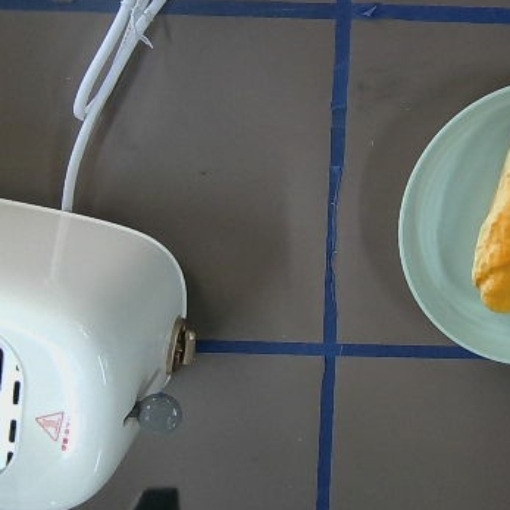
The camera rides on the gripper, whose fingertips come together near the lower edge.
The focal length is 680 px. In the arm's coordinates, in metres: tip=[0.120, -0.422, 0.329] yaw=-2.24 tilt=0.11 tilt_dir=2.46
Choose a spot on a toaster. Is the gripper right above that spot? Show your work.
Toaster: pixel (72, 300)
Going straight down, the gripper lands at: (350, 241)
Offset right in the picture ≈ -0.149 m
Offset up in the picture ≈ -0.004 m
Picture right, in the arm's axes = (cos(yaw), sin(yaw)) = (cos(-2.24), sin(-2.24)) = (-0.620, -0.784)
Picture up, in the arm's axes = (-sin(yaw), cos(yaw)) = (0.784, -0.620)
Move = offset right × picture right + offset up × picture up = -0.149 × (-0.620, -0.784) + (-0.004) × (0.784, -0.620) = (0.089, 0.119) m
Target = tip + move = (0.120, -0.422) + (0.089, 0.119) = (0.209, -0.303) m
Distance to move = √(0.089² + 0.119²) = 0.149 m
Lined up (within 0.02 m)? 0.149 ≥ 0.02, so no
